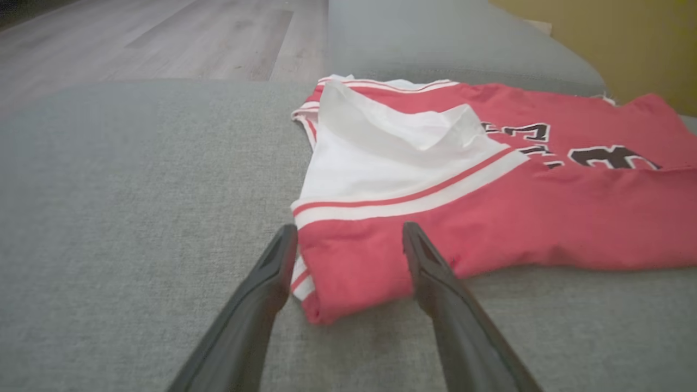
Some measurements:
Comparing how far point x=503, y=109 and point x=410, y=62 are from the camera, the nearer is point x=503, y=109.
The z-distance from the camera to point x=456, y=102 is 0.257 meters.
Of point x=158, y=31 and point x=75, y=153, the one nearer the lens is point x=75, y=153.
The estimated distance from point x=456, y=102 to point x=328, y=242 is 0.213 meters.
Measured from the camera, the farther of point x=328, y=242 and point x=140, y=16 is point x=140, y=16.
